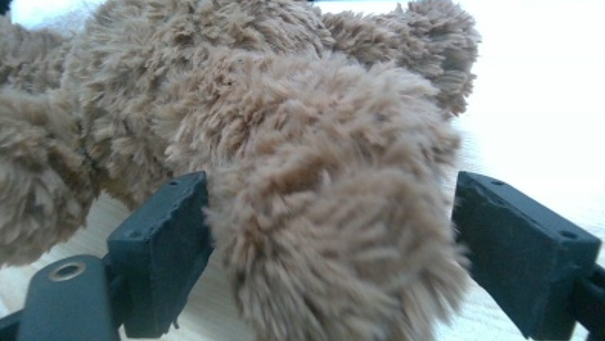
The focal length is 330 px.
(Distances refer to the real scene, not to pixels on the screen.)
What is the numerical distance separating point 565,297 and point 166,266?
0.254ft

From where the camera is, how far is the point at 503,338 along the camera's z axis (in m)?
0.12

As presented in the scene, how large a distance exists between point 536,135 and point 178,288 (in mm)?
219

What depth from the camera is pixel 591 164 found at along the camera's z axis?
0.582ft

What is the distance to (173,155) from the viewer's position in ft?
0.29

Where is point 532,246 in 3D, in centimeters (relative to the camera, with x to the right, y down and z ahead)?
(4.7, 1.6, 6.7)

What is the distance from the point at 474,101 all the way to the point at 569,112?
0.183 feet

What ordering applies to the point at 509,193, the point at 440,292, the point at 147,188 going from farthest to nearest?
the point at 147,188 → the point at 509,193 → the point at 440,292

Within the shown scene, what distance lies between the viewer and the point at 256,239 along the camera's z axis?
63 millimetres

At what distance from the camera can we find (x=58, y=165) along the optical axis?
10.0cm

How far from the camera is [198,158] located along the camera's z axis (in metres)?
0.09

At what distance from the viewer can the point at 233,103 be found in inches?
3.24

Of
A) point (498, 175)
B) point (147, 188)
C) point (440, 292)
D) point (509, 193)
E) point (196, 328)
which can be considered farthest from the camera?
point (498, 175)

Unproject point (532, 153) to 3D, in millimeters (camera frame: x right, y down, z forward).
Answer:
(132, -10, 191)

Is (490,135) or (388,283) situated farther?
(490,135)

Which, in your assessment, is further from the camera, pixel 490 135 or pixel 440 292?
pixel 490 135

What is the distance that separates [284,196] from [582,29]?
1.197 ft

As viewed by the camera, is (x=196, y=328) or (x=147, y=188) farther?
(x=196, y=328)

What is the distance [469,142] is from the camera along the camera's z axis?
0.682 feet

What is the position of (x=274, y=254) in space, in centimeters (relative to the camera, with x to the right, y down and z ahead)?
(-0.5, 1.5, 6.0)

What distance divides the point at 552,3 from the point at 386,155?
0.41 metres

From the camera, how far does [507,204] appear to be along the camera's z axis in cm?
7.5
